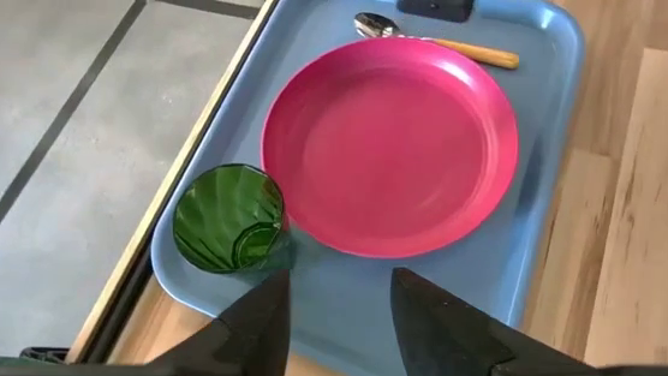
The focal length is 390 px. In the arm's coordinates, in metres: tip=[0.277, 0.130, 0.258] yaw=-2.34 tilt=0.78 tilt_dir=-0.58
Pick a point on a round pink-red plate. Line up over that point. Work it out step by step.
Round pink-red plate: at (392, 133)
Where the gripper would land: (378, 358)
Offset right in the picture ≈ 0.031 m
Offset up in the picture ≈ 0.227 m
Picture right, in the arm's axes = (cos(yaw), sin(yaw)) = (cos(-2.34), sin(-2.34)) = (-0.696, -0.718)
Picture up, in the arm's axes = (-sin(yaw), cos(yaw)) = (0.718, -0.696)
Move = offset right × picture right + offset up × picture up = 0.031 × (-0.696, -0.718) + 0.227 × (0.718, -0.696) = (0.141, -0.180) m
Goal = tip + move = (0.277, 0.130) + (0.141, -0.180) = (0.418, -0.050) m
Length of the move = √(0.141² + (-0.180)²) = 0.229 m
Lined up before moving (within 0.02 m)? 0.229 ≥ 0.02, so no
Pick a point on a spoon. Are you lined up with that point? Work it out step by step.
Spoon: at (375, 25)
Where the gripper would land: (378, 358)
Offset right in the picture ≈ 0.024 m
Offset up in the picture ≈ 0.369 m
Picture right, in the arm's axes = (cos(yaw), sin(yaw)) = (cos(-2.34), sin(-2.34)) = (-0.696, -0.718)
Picture up, in the arm's axes = (-sin(yaw), cos(yaw)) = (0.718, -0.696)
Move = offset right × picture right + offset up × picture up = 0.024 × (-0.696, -0.718) + 0.369 × (0.718, -0.696) = (0.248, -0.274) m
Goal = tip + move = (0.277, 0.130) + (0.248, -0.274) = (0.525, -0.144) m
Length of the move = √(0.248² + (-0.274)²) = 0.370 m
Lined up (within 0.02 m)? 0.370 ≥ 0.02, so no
